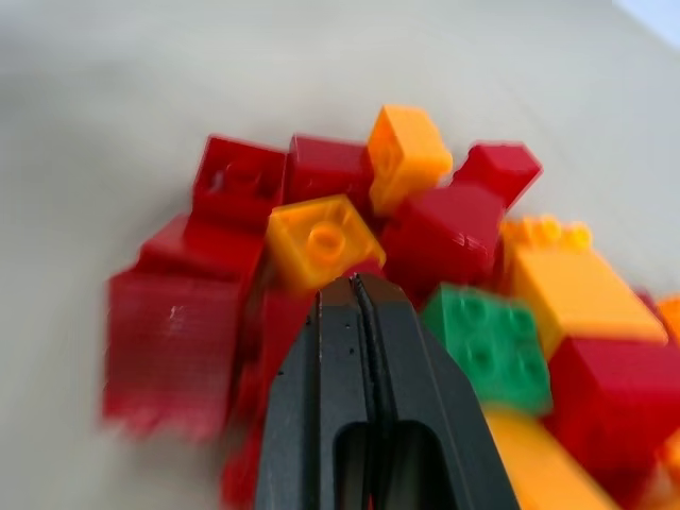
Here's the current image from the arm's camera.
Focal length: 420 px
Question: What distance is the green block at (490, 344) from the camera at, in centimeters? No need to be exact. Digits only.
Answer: 12

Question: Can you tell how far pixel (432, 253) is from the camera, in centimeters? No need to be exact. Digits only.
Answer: 14

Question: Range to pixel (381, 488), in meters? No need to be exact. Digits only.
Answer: 0.06

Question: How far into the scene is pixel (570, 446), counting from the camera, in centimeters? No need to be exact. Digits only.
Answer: 11

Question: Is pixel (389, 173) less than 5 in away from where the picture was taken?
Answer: No

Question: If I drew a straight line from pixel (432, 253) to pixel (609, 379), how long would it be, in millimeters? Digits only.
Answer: 62

